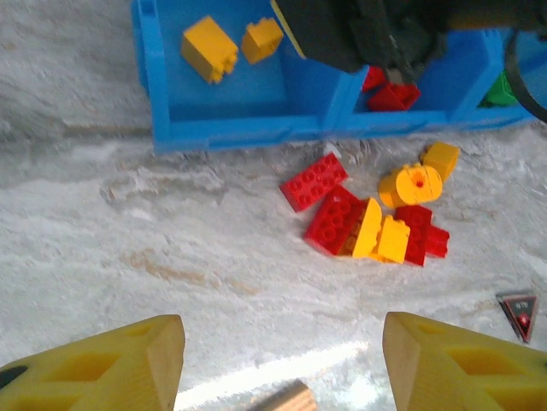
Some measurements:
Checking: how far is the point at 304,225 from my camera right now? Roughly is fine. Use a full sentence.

The z-distance from the camera to the point at 304,225 is 0.34 m.

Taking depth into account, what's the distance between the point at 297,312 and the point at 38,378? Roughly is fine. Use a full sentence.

distance from the point at 297,312 to the point at 38,378 is roughly 0.28 m

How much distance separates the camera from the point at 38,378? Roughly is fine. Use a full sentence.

The estimated depth of the point at 38,378 from the camera is 0.06 m.

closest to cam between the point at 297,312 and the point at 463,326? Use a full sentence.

When the point at 297,312 and the point at 463,326 are compared by distance to the camera, the closer is the point at 297,312.

